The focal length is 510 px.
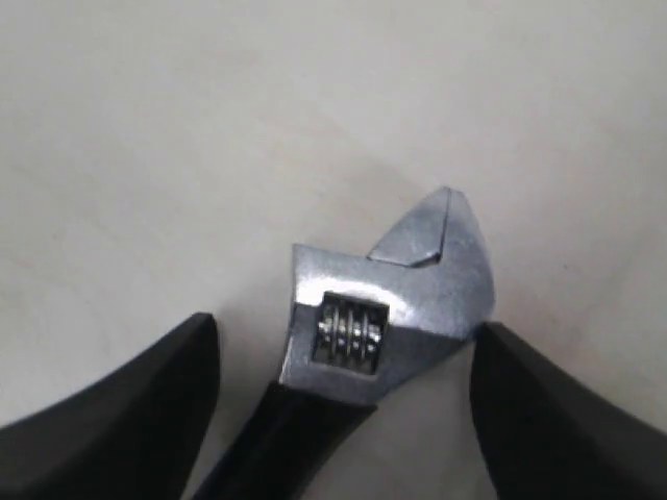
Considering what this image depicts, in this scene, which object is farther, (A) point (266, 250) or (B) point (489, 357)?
(A) point (266, 250)

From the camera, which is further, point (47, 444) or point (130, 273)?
point (130, 273)

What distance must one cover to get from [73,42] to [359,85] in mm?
84

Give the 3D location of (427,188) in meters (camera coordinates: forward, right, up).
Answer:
(0.144, 0.027, 0.011)

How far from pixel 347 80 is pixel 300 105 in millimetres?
16

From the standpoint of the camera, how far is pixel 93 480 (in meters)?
0.062

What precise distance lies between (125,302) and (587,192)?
12.8 cm

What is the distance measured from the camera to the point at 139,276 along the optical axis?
0.439 feet

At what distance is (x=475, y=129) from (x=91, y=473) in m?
0.126

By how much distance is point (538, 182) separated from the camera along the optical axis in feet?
0.477

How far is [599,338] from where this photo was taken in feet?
0.443

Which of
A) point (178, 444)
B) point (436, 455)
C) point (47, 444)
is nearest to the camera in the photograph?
point (47, 444)

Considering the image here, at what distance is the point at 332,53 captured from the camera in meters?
0.153

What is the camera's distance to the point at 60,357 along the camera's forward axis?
0.419ft

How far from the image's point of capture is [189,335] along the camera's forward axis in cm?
10.2

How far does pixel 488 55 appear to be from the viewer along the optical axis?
0.155 meters

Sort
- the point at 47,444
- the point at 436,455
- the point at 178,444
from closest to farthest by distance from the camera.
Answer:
the point at 47,444 → the point at 178,444 → the point at 436,455

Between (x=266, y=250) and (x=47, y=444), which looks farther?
(x=266, y=250)

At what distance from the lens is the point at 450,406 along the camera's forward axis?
128mm

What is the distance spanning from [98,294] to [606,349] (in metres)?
0.131

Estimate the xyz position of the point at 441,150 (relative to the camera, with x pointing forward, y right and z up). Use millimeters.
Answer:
(147, 31, 22)

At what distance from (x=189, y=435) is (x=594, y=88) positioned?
0.144m

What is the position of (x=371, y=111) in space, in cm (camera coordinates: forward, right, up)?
(14.9, 1.1, 3.4)
